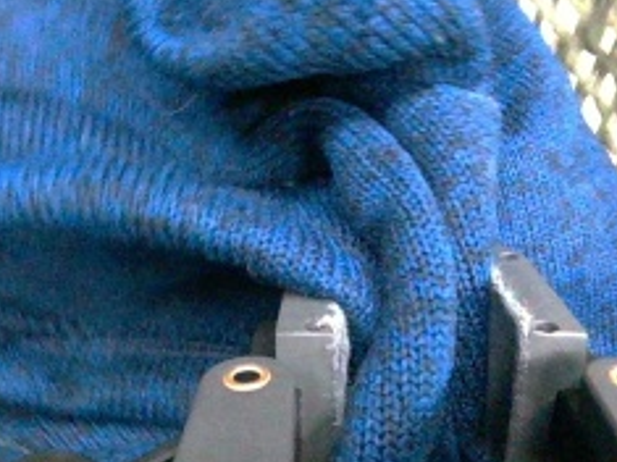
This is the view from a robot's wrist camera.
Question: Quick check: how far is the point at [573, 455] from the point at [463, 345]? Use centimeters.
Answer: about 2.3cm

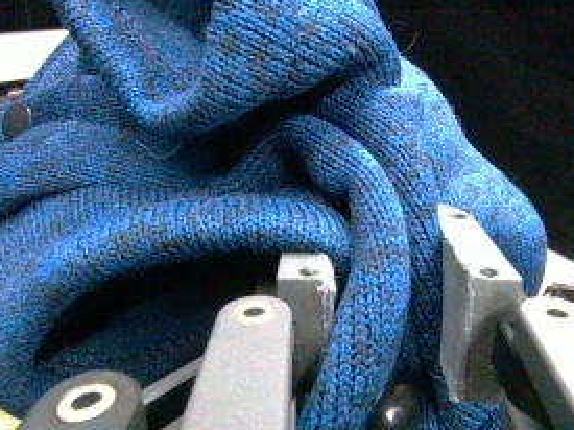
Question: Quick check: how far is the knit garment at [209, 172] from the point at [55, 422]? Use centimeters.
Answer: about 5.5cm

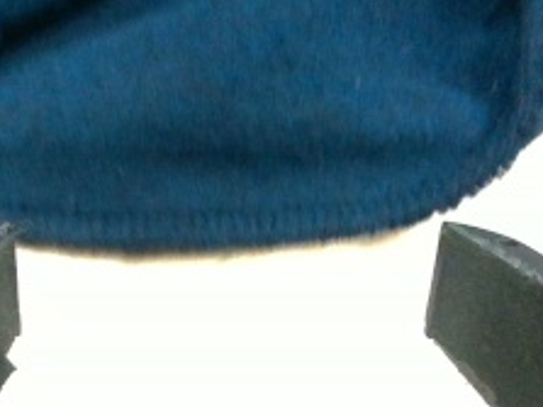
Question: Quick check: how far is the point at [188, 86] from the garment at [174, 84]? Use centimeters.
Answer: about 0.4cm

